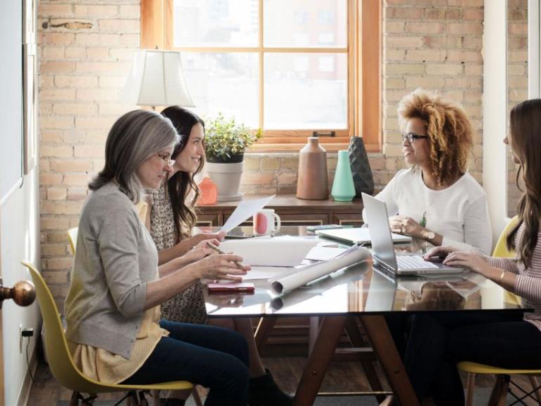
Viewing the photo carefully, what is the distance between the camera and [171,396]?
285 cm

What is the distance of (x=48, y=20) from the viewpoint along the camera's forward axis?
4581 millimetres

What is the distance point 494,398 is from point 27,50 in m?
2.19

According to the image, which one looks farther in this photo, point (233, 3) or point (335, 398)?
point (233, 3)

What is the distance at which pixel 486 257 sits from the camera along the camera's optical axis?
2.99 metres

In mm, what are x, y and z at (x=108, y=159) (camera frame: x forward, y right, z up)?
(2571, -462, 123)

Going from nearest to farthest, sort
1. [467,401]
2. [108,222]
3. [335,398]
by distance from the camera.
[108,222] → [467,401] → [335,398]

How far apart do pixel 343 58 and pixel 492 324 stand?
2651mm

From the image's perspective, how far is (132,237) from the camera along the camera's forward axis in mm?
2424

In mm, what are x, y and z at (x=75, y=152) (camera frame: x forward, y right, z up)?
(4627, -1001, 261)

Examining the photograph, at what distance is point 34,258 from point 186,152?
1427mm

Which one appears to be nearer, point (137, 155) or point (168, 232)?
point (137, 155)

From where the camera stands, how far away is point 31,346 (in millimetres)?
4092

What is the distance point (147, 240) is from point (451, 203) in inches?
60.3

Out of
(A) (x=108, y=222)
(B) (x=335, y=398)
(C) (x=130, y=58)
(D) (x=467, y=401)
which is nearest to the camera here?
(A) (x=108, y=222)

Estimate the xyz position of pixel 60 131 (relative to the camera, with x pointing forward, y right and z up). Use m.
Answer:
(4.61, -1.08, 0.36)

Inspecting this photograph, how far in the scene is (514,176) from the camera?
4403mm

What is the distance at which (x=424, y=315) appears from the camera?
8.90 feet

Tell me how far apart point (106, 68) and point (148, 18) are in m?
0.36

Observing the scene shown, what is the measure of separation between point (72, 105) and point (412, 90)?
1.81 m

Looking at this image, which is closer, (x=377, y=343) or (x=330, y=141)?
(x=377, y=343)

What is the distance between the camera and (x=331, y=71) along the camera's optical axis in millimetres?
5064

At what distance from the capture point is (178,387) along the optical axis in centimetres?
249
